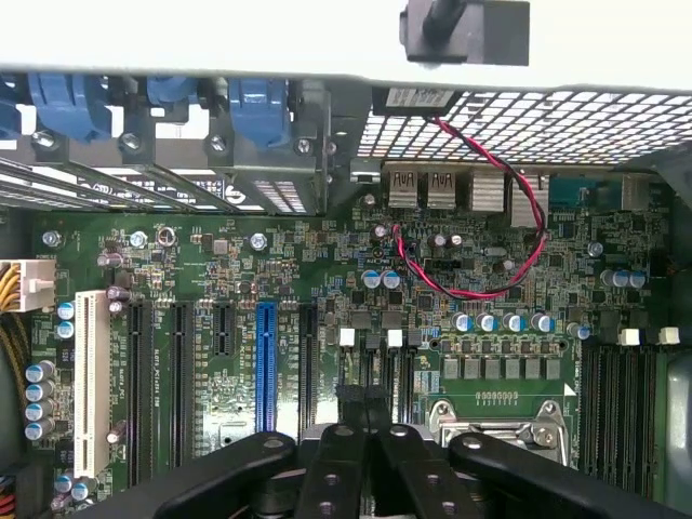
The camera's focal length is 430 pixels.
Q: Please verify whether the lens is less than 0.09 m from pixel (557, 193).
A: Nope
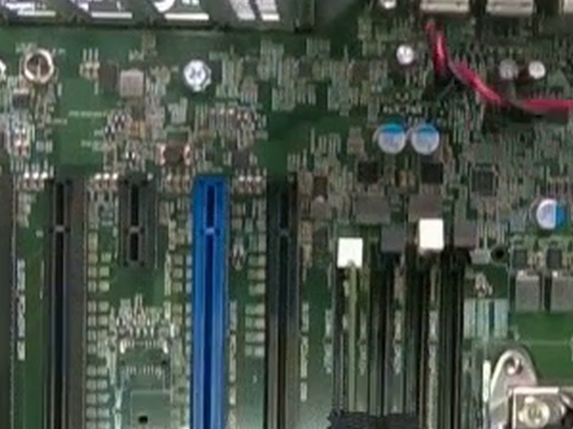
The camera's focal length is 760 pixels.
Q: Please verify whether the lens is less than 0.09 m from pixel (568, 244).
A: Nope
